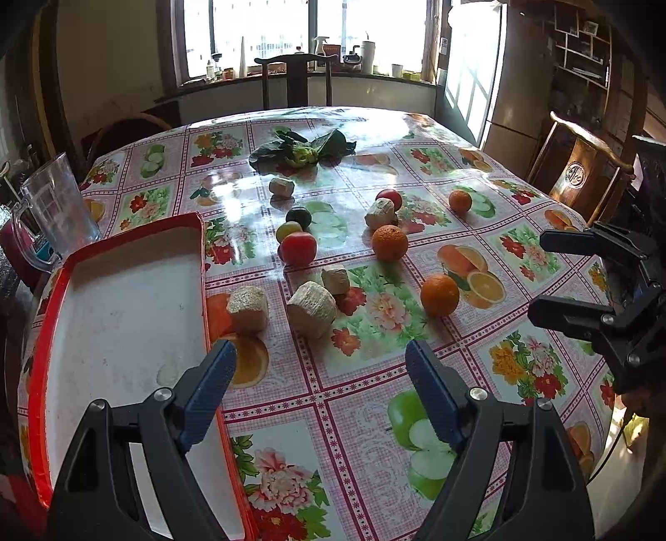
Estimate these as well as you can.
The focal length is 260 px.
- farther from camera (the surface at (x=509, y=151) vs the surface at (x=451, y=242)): the surface at (x=509, y=151)
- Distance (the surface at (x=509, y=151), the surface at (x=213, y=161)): 161.1 cm
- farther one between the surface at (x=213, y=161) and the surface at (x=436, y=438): the surface at (x=213, y=161)
